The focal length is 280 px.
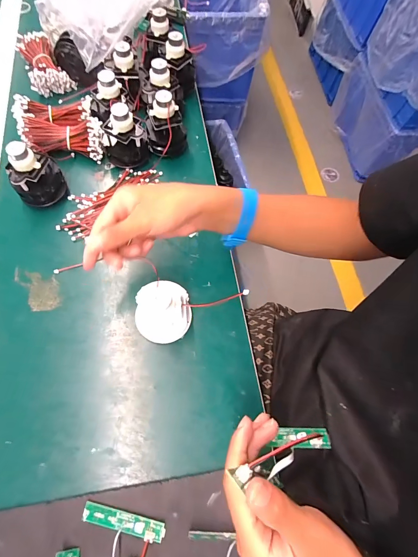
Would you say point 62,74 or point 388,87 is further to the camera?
point 388,87

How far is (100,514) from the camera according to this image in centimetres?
26.8

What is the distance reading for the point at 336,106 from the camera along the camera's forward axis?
5.162ft

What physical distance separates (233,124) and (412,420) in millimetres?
1332

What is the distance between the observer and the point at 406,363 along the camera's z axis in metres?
0.272

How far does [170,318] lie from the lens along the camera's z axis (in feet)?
1.129

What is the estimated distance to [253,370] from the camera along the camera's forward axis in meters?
0.356

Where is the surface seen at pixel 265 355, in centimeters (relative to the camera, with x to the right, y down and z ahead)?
(8.4, 11.9, 43.3)

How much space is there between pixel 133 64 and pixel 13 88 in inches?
10.10

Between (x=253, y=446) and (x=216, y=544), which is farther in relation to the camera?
(x=216, y=544)

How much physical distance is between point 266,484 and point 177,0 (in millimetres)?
865

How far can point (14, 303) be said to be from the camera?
1.128 ft

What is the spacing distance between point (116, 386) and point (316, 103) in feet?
6.496

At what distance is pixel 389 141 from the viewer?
128.6 centimetres

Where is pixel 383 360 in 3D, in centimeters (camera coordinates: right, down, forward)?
(17.1, 8.2, 29.0)

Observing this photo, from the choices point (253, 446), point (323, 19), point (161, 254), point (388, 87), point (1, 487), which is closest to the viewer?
point (253, 446)

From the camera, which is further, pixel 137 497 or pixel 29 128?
pixel 29 128

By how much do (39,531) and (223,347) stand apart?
0.882 feet

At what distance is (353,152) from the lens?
1.447m

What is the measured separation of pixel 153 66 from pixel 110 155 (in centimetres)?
14.7

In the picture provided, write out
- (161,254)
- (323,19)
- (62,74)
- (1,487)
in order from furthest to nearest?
(323,19), (62,74), (161,254), (1,487)

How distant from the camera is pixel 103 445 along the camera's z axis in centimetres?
30.0

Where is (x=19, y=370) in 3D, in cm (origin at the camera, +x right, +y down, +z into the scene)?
(-22.6, 11.0, 31.2)
